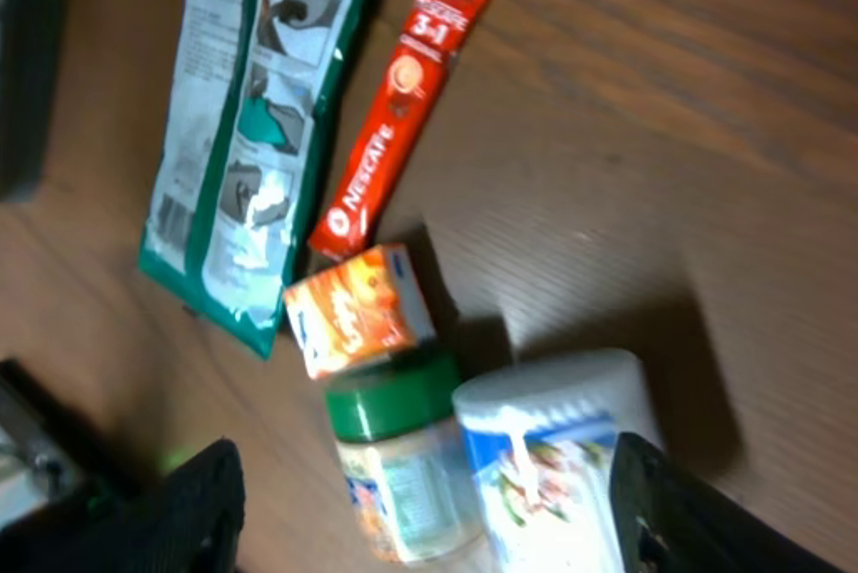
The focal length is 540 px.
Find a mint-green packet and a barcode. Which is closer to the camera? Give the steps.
Mint-green packet: pixel (227, 219), depth ≈ 31.3 cm
Barcode: pixel (176, 216), depth ≈ 35.0 cm
Compare the depths: 31.3 < 35.0
Closer: mint-green packet
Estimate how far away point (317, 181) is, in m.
0.31
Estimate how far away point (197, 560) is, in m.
0.08
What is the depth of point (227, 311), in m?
0.34
